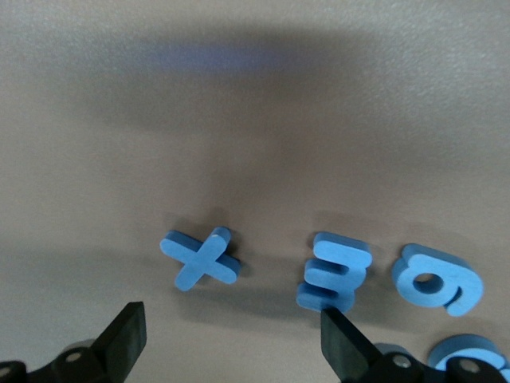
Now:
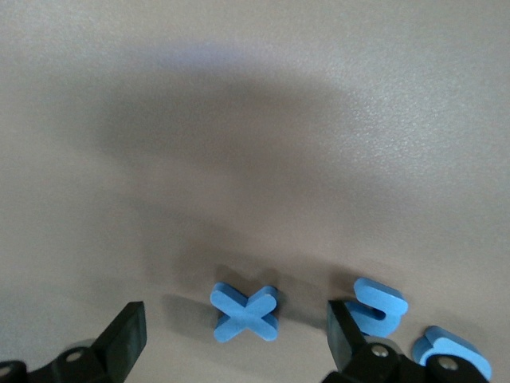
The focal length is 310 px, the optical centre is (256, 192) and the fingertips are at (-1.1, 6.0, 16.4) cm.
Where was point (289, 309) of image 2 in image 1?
[247, 249]
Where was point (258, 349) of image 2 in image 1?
[221, 291]
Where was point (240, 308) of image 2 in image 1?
[193, 254]
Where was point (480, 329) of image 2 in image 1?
[467, 238]
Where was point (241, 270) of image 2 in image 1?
[189, 214]
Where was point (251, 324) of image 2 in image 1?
[207, 268]
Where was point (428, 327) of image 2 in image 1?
[402, 247]
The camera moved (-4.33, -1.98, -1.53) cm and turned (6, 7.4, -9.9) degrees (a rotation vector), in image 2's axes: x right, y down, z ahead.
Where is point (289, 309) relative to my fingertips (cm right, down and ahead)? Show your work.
In image 1: (247, 249)
Lens distortion: small
Corrected for the turn = (247, 249) rotated by (-6, -7.4, 9.9) degrees = (193, 278)
Parallax in x = 193 − 289 = -96 px
Pixels from centre = 193 − 256 = -63 px
Depth = (focal length × move right − pixels from centre × move ahead) ÷ parallax = (310 × (-4.33) − (-63) × (-1.53)) ÷ (-96) = (-1342.3 − 96.39) ÷ (-96) = -1438.69 ÷ (-96) = 15.0 cm
Right of the camera = (x − centre x) × depth ÷ focal length = (289 − 256) × 15.0 ÷ 310 = 1.6 cm
Down from the camera = (y − centre y) × depth ÷ focal length = (309 − 192) × 15.0 ÷ 310 = 5.7 cm
From the fingertips = (right, down, depth) − fingertips = (1.6, 5.7, 15.0) − (-1.1, 6.0, 16.4) = (2.7, -0.3, -1.4) cm
Between the fingers? maybe
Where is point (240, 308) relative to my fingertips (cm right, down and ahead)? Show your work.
In image 1: (193, 254)
Lens distortion: small
Corrected for the turn = (193, 254) rotated by (-6, -7.4, 9.9) degrees = (134, 275)
Parallax in x = 134 − 240 = -106 px
Pixels from centre = 134 − 256 = -122 px
Depth = (focal length × move right − pixels from centre × move ahead) ÷ parallax = (310 × (-4.33) − (-122) × (-1.53)) ÷ (-106) = (-1342.3 − 186.66) ÷ (-106) = -1528.96 ÷ (-106) = 14.4 cm
Right of the camera = (x − centre x) × depth ÷ focal length = (240 − 256) × 14.4 ÷ 310 = -0.7 cm
Down from the camera = (y − centre y) × depth ÷ focal length = (308 − 192) × 14.4 ÷ 310 = 5.4 cm
From the fingertips = (right, down, depth) − fingertips = (-0.7, 5.4, 14.4) − (-1.1, 6.0, 16.4) = (0.4, -0.6, -2.0) cm
Between the fingers? yes
